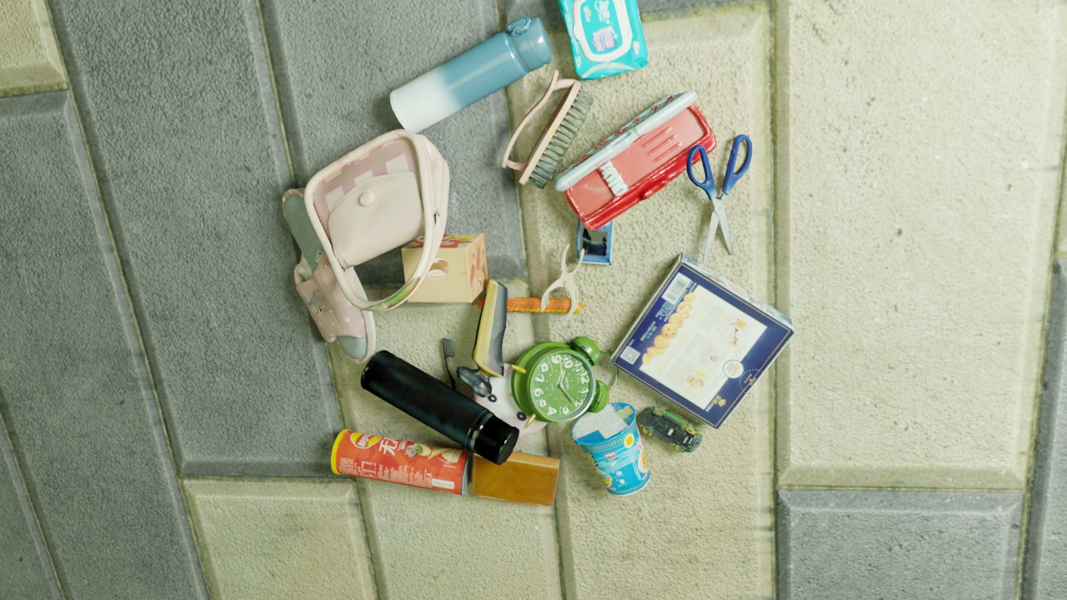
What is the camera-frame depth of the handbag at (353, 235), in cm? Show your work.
Opposite edges: (387, 132), (387, 310)
Actual size across the line of sight ≈ 23.4 cm
Size in pixels = 310 - 132 = 178 px
Focal length ≈ 760 px
Distance from the camera = focal length * actual size / size in pixels = 760 * 23.4 / 178 = 99.9 cm
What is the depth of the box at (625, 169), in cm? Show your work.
Opposite edges: (572, 208), (702, 113)
Actual size across the line of sight ≈ 20.0 cm
Size in pixels = sqrt((702 - 572)^2 + (208 - 113)^2) = 161 px
Distance from the camera = focal length * actual size / size in pixels = 760 * 20.0 / 161 = 94.4 cm
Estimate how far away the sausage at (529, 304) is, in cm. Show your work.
Opposite edges: (475, 304), (584, 304)
Actual size across the line of sight ≈ 15.6 cm
Size in pixels = 584 - 475 = 109 px
Distance from the camera = focal length * actual size / size in pixels = 760 * 15.6 / 109 = 108.8 cm
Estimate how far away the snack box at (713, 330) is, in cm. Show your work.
Opposite edges: (646, 302), (761, 376)
Actual size across the line of sight ≈ 18.7 cm
Size in pixels = sqrt((761 - 646)^2 + (376 - 302)^2) = 137 px
Distance from the camera = focal length * actual size / size in pixels = 760 * 18.7 / 137 = 103.7 cm
